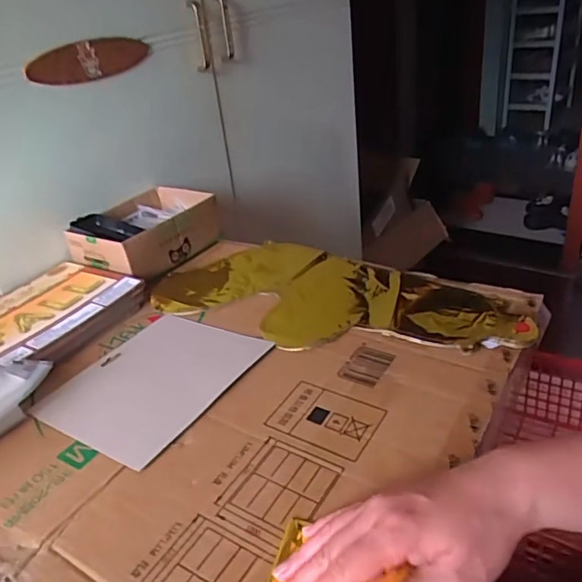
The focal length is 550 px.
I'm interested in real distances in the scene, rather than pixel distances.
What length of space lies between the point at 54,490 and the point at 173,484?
0.099 m

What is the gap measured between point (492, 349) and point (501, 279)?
2061 millimetres

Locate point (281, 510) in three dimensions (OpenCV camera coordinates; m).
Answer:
(-0.007, 0.164, 0.411)

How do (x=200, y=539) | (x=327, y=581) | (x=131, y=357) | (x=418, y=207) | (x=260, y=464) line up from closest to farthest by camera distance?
(x=327, y=581), (x=200, y=539), (x=260, y=464), (x=131, y=357), (x=418, y=207)

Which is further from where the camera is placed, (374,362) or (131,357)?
(131,357)

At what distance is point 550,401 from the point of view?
98.3cm

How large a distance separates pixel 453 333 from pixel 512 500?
27.3 centimetres

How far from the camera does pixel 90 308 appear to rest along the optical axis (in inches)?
25.72

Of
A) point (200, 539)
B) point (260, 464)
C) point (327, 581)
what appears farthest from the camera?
point (260, 464)

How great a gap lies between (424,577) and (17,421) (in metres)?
0.402

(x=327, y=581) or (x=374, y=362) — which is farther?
(x=374, y=362)

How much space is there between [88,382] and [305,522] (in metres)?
0.295

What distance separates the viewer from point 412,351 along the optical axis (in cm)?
56.3

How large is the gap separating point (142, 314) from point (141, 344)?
0.251 feet

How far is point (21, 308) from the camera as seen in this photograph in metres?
0.678

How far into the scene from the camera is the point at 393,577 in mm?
298

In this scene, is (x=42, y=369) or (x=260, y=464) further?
(x=42, y=369)

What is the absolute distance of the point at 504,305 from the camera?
24.30 inches

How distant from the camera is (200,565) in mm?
378

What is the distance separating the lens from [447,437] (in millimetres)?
460

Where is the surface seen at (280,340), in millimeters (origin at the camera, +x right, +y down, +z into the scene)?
(-11, 53, 592)

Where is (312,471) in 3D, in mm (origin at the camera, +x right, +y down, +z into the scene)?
(17, 145, 440)

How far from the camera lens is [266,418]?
494 millimetres
